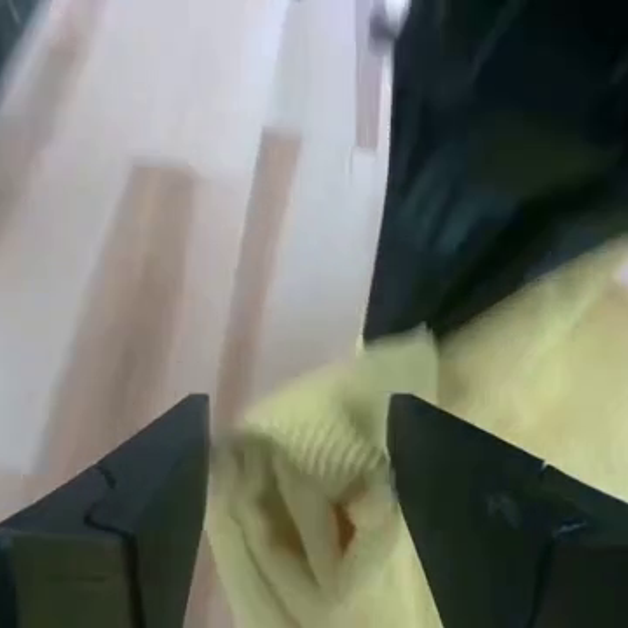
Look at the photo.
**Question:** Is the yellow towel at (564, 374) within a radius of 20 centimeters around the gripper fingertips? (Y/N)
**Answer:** Y.

